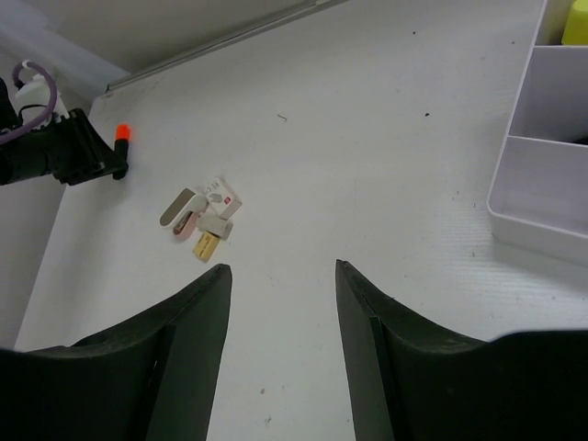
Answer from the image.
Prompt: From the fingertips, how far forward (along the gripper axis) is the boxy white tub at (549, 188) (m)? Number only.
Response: 0.11

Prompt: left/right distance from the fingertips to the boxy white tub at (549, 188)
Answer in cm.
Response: 19 to the right

